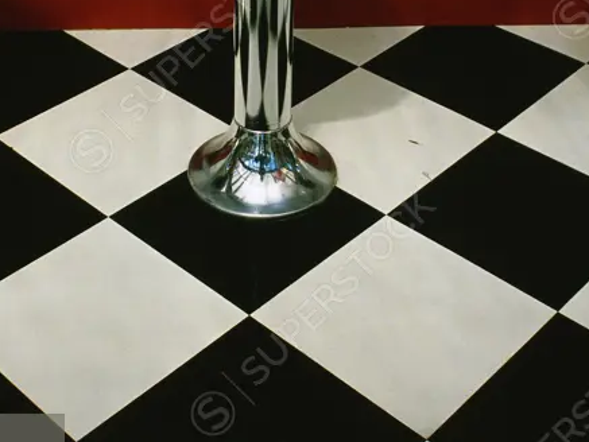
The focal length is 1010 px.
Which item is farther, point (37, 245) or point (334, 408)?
point (37, 245)

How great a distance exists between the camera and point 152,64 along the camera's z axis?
7.56 ft

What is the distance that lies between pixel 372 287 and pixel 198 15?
38.1 inches

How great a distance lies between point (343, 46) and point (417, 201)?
0.59m

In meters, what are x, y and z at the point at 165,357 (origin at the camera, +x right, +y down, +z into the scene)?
(-0.20, 0.22, 1.63)

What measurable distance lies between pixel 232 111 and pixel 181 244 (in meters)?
0.43

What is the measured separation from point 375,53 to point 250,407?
3.48 ft

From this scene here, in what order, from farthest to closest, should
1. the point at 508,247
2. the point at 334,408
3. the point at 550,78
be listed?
1. the point at 550,78
2. the point at 508,247
3. the point at 334,408

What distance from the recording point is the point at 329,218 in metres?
1.89

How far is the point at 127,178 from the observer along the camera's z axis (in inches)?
78.2

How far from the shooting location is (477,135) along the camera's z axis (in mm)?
2084

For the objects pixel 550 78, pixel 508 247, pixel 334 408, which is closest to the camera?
pixel 334 408

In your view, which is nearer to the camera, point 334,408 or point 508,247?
point 334,408

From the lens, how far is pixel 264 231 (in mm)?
1868

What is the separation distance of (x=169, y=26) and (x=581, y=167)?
104cm

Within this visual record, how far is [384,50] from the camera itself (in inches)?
92.2

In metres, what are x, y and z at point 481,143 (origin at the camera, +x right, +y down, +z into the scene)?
(0.38, -0.16, 2.06)

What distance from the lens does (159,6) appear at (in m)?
2.39

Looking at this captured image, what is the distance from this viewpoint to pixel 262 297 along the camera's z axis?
5.68 feet

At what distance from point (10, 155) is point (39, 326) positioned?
19.3 inches

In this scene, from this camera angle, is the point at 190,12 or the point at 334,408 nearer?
the point at 334,408

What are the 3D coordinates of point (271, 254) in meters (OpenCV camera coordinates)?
(-0.04, 0.06, 1.82)

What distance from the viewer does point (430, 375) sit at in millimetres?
1601
